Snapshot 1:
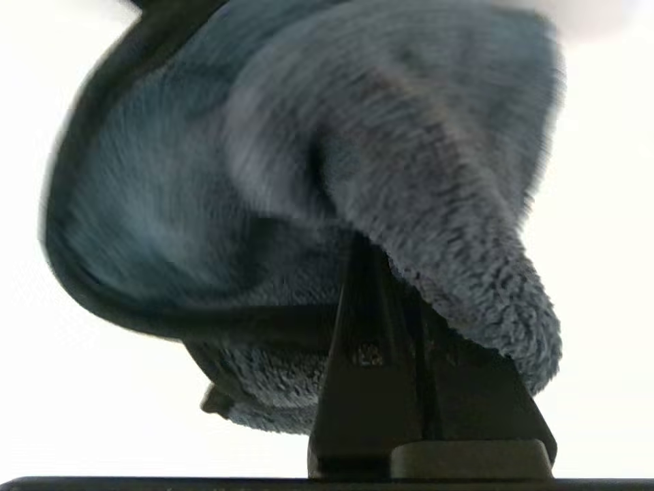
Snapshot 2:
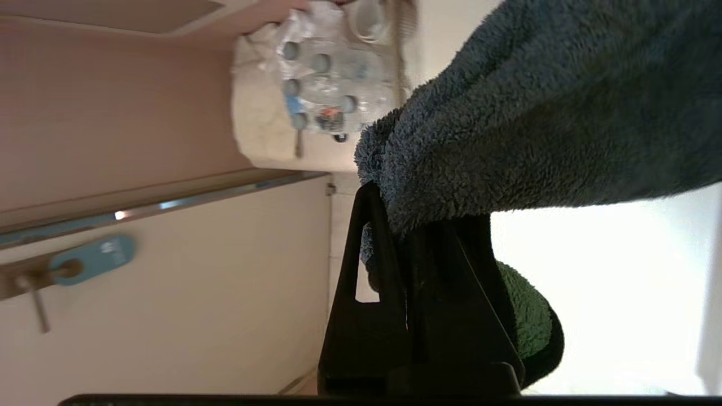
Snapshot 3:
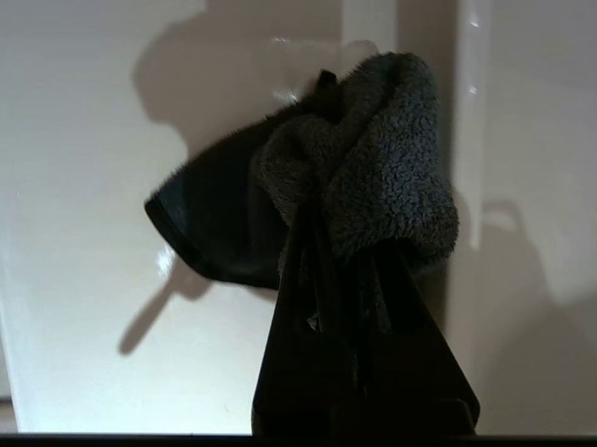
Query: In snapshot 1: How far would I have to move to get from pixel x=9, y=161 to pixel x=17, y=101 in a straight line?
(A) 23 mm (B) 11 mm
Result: A
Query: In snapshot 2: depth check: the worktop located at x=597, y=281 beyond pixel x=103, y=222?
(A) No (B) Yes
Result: A
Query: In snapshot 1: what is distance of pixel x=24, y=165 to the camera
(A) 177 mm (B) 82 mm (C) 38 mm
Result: A
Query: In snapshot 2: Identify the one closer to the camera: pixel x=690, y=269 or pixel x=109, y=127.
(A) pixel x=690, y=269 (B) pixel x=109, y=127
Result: A
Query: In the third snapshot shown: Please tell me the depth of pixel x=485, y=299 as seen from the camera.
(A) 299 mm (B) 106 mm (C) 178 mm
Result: A
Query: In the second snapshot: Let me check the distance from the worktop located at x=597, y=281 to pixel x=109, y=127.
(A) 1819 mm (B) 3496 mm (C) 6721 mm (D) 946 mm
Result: D
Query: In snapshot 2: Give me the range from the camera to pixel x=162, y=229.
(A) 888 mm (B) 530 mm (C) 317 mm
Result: A
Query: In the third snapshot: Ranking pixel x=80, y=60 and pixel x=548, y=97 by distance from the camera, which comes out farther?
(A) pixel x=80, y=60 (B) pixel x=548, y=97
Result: B
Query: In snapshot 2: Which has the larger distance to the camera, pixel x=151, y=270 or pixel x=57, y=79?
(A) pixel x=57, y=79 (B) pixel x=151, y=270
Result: B
